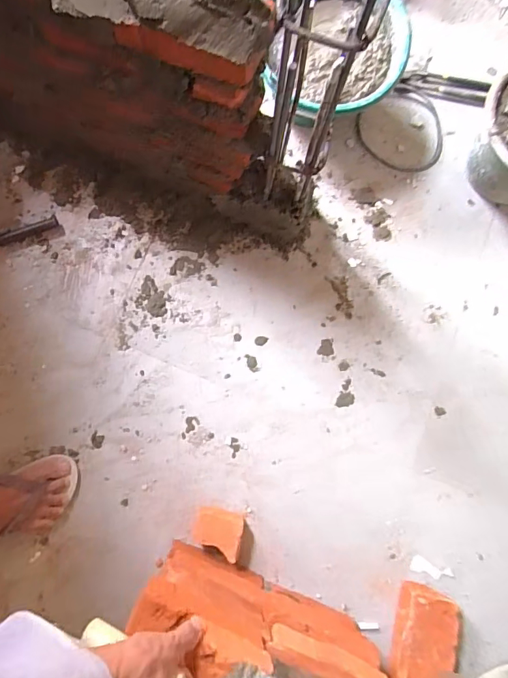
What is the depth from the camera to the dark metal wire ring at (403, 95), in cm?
88.3
